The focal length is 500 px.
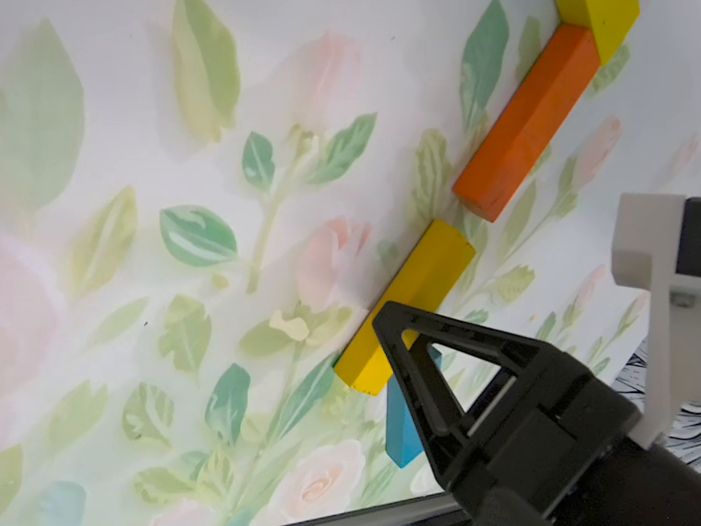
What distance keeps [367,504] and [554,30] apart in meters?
0.293

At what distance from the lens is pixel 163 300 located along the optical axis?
16.8 cm

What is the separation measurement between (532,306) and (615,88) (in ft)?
0.471

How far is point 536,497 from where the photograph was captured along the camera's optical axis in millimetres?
192

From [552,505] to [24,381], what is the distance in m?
0.177

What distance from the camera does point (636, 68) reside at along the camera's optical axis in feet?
1.078

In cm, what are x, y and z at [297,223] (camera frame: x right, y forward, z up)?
(-2.2, 19.4, 1.5)

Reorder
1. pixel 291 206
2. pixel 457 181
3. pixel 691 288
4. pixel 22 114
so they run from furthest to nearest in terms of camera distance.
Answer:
pixel 457 181 → pixel 691 288 → pixel 291 206 → pixel 22 114

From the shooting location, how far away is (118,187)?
0.137 m

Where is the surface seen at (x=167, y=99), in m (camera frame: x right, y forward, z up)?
(-0.053, 0.135, 0.044)

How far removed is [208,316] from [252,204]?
4.5 centimetres

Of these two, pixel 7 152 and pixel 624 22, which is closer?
pixel 7 152

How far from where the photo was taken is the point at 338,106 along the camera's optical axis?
0.595 feet

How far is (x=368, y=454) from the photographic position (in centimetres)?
33.0

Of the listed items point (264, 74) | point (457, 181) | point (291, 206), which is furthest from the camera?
point (457, 181)

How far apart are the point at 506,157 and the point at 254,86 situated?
140 millimetres

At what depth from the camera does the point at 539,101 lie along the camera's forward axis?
0.251m

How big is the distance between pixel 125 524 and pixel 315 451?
0.359ft

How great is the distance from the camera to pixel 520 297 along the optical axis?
37.2 centimetres

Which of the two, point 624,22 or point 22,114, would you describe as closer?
point 22,114

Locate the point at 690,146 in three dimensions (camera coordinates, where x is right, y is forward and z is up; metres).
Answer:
(0.258, 0.460, 0.088)

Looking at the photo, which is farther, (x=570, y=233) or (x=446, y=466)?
(x=570, y=233)

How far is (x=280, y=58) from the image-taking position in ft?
0.509
